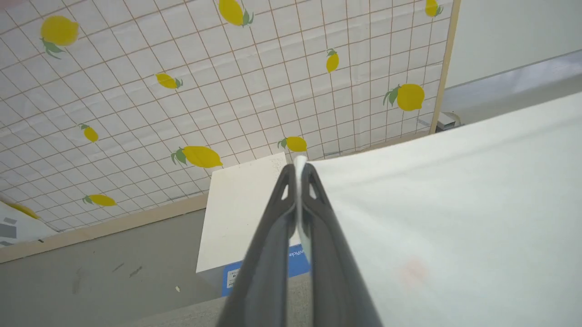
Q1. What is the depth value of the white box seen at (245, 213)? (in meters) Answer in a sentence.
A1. The distance from the camera to the white box seen at (245, 213) is 0.524 meters.

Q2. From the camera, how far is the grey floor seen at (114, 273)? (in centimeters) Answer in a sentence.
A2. The grey floor seen at (114, 273) lies at roughly 65.8 centimeters from the camera.

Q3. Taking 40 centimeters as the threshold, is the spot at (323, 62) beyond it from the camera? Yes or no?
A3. yes

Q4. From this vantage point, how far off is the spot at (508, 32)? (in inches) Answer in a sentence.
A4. The spot at (508, 32) lies at roughly 28.3 inches from the camera.

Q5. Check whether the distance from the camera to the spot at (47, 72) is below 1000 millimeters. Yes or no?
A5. yes

